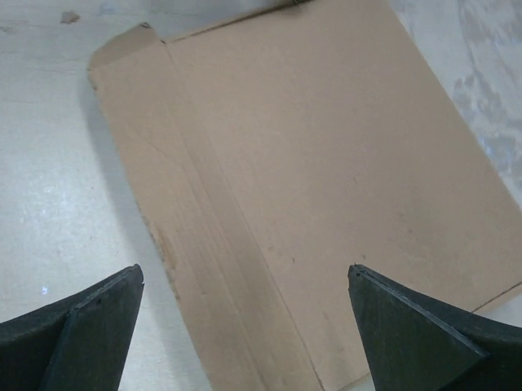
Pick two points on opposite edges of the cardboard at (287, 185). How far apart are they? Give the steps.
Actual size ≈ 23.5 cm
Endpoints: (156, 244), (456, 110)
Apparent size = sqrt((456 - 156)^2 + (244 - 110)^2) = 329 px
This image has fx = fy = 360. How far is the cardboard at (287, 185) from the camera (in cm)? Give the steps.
Depth = focal length * actual size / apparent size = 360 * 23.5 / 329 = 25.7 cm
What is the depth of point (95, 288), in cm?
11.3
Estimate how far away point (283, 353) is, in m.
0.21
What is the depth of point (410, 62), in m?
0.27
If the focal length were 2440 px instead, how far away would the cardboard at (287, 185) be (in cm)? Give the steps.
Depth = focal length * actual size / apparent size = 2440 * 23.5 / 329 = 174.3 cm
